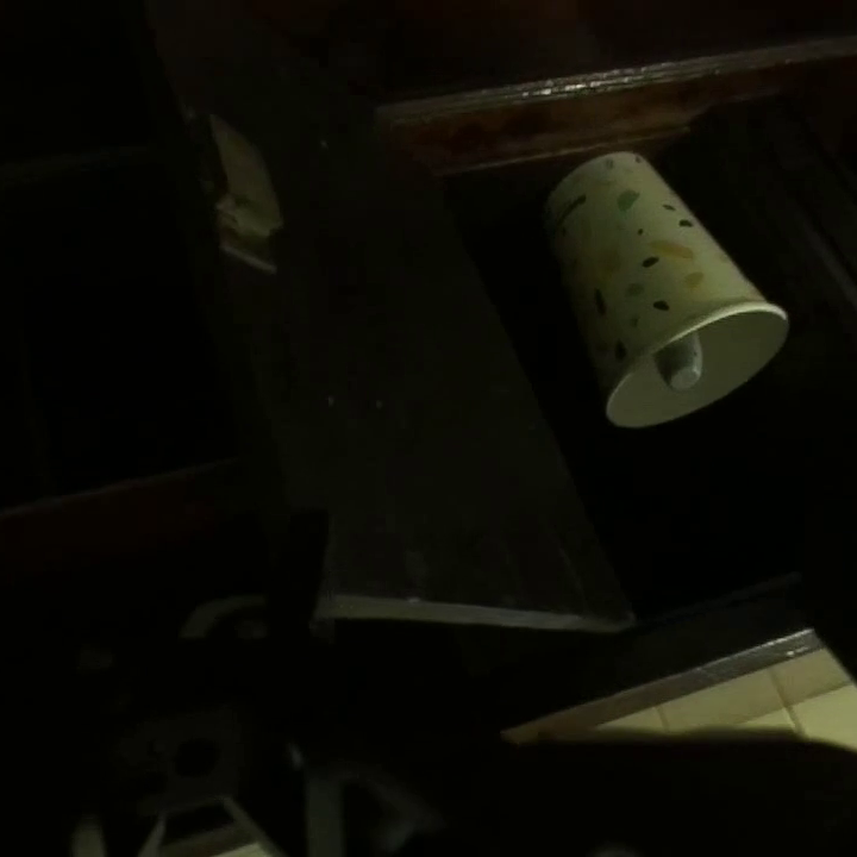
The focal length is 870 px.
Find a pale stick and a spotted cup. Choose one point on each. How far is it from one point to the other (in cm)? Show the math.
Pale stick: pixel (682, 363), depth ≈ 35.9 cm
Spotted cup: pixel (654, 280), depth ≈ 37.5 cm
Gap across the image ≈ 3.8 cm
Depth gap = 37.5 - 35.9 = 1.6 cm
Straight-line distance = √(gap across the image² + depth gap²) = √(3.8² + 1.6²) = 4.1 cm
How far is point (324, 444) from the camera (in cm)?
19.3
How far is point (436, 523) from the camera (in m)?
0.21
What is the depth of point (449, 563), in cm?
20.4
